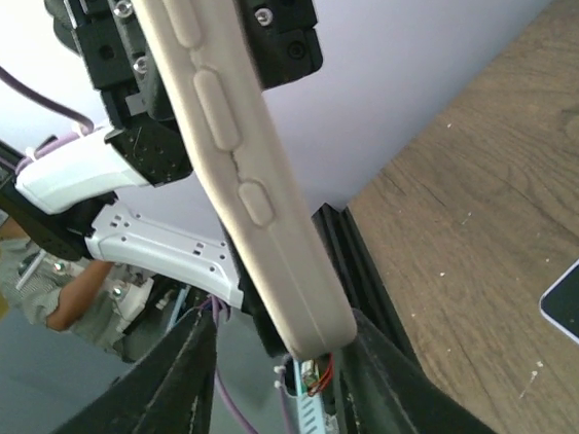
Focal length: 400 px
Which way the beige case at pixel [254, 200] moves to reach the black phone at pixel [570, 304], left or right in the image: right.
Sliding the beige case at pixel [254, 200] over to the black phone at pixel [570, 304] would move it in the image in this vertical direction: down.
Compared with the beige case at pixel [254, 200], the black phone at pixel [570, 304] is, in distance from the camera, farther.
